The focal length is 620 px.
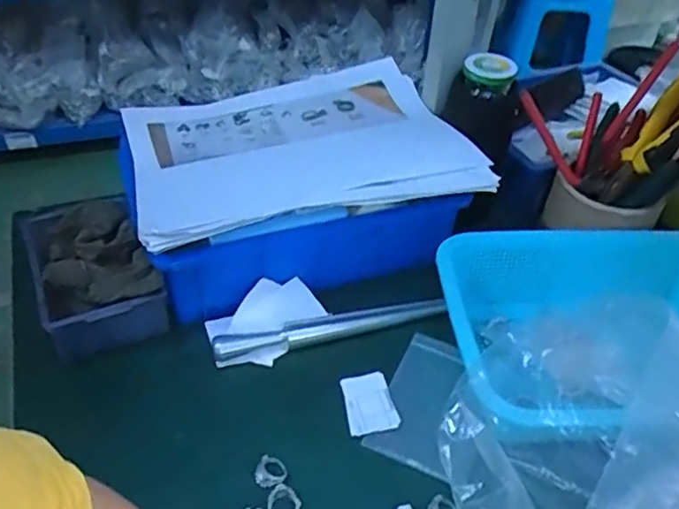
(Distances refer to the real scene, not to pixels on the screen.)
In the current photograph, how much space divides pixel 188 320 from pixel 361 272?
168mm

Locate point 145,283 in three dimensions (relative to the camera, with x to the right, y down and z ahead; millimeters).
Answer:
(-159, 24, 508)

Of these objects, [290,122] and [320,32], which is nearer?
[290,122]

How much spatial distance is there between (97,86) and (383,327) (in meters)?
2.249

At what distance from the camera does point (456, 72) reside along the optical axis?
1.995 feet

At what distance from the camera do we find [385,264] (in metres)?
0.602

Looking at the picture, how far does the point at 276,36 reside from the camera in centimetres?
212.3

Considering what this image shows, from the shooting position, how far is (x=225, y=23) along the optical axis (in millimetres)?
2086

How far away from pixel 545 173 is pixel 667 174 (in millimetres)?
130

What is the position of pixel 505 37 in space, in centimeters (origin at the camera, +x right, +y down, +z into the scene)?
(55.1, -72.2, 208.4)

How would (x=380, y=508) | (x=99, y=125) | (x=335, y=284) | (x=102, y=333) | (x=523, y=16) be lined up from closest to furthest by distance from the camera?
(x=380, y=508)
(x=102, y=333)
(x=335, y=284)
(x=523, y=16)
(x=99, y=125)

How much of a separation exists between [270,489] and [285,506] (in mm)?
16

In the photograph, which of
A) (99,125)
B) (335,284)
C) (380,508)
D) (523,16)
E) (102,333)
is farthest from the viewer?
(99,125)

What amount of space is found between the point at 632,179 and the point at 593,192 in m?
0.037

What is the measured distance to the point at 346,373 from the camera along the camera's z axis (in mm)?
520

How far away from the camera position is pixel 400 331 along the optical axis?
552 millimetres

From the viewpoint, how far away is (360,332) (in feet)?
1.800

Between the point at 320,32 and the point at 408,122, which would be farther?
the point at 320,32

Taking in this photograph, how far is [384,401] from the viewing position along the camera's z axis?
1.634ft

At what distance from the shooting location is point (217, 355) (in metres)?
0.516

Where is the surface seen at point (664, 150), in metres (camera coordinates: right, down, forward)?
(0.278, -0.089, 0.539)

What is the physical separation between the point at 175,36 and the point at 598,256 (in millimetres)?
2032

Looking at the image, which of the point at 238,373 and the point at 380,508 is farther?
the point at 238,373
